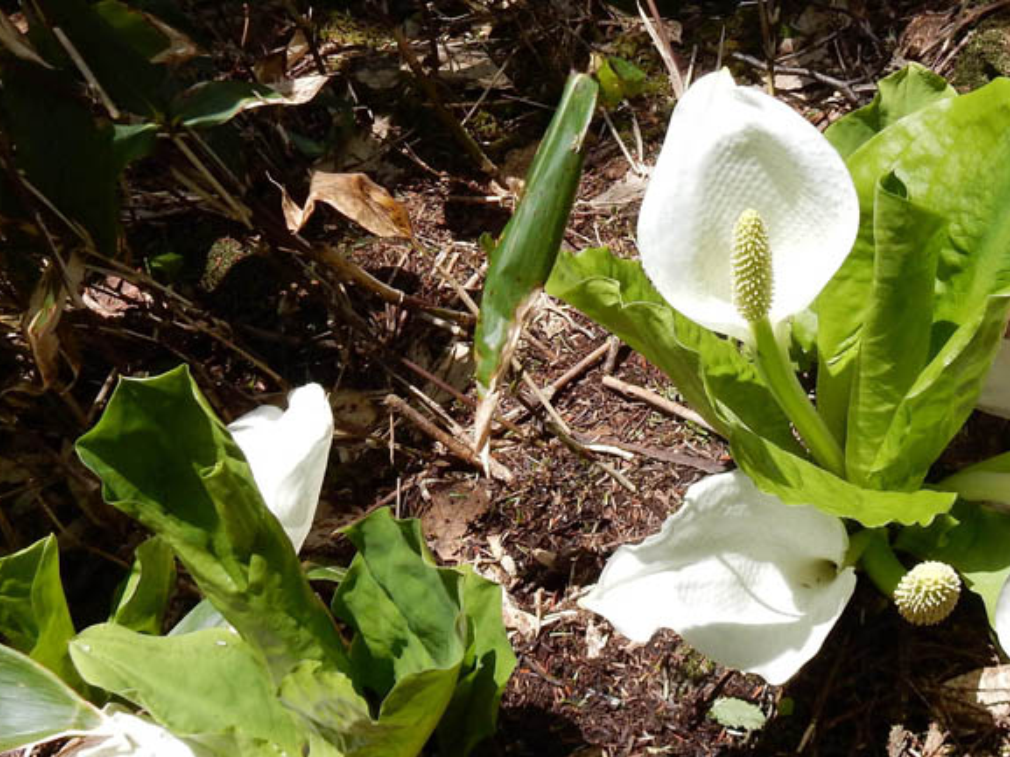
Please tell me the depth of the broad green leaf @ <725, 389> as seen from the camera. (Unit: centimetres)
about 63.7 centimetres
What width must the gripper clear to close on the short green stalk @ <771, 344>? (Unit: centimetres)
about 1.2 centimetres
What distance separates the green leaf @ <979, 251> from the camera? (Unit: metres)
about 0.621 metres
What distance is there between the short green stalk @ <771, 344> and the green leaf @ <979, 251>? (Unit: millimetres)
about 101 millimetres
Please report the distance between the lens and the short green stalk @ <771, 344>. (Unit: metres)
about 0.611 metres
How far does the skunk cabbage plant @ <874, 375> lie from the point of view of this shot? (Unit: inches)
about 23.9 inches
